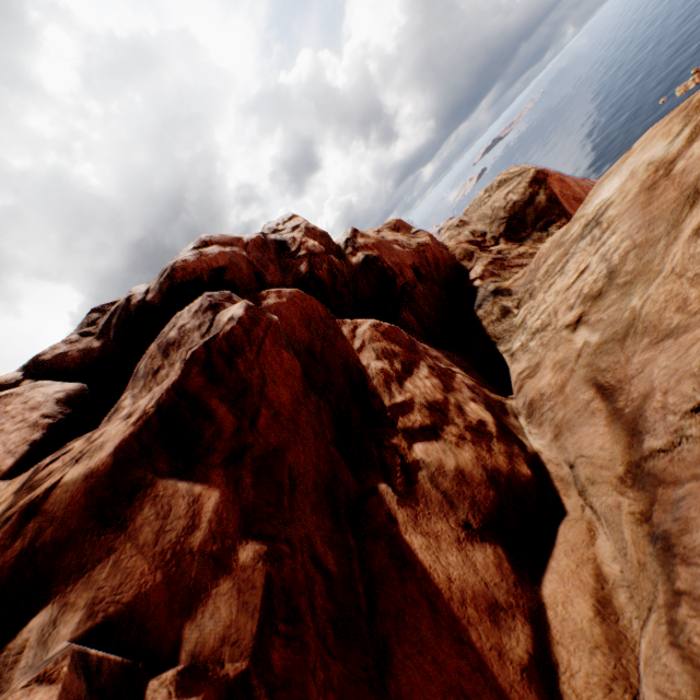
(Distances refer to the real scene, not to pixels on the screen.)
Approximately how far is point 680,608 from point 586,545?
2079 mm

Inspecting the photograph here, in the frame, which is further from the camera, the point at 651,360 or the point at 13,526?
the point at 651,360

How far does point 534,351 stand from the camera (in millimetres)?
10789

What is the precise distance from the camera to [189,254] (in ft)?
36.3

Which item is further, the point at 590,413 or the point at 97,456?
the point at 590,413

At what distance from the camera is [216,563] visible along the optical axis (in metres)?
4.29

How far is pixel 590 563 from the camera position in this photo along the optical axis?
5.78 m

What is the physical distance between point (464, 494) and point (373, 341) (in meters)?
5.19

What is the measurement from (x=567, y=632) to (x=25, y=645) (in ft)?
22.1

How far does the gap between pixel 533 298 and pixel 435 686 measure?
37.9ft

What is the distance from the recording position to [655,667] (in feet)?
13.0

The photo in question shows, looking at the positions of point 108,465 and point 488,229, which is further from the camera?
point 488,229

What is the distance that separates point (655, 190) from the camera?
809 centimetres

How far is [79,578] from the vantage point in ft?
12.8

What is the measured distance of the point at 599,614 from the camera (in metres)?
5.22

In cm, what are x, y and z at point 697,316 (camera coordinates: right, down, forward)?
(554, -53, 559)

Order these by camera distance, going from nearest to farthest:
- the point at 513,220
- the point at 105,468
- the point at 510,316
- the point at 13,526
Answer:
the point at 13,526
the point at 105,468
the point at 510,316
the point at 513,220

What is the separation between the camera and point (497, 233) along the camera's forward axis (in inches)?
813

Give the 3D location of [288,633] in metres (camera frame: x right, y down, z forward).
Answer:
(-0.73, 3.36, 4.15)

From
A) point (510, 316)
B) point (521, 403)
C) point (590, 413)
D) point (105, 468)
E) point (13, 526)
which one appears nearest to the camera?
point (13, 526)

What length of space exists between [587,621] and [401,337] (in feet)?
25.4

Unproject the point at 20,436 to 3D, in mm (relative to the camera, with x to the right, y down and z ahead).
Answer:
(-6301, 1661, 6688)

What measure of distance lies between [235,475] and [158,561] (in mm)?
1619
